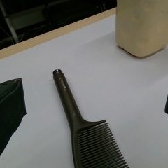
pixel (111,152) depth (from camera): 16.2 centimeters
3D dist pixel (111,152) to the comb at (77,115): 5.8 centimeters
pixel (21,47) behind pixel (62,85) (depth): 18.6 centimeters
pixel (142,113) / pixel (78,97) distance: 9.3 centimeters
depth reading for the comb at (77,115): 19.0 centimeters
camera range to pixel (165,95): 21.1 centimeters
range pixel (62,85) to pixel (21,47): 25.1 centimeters
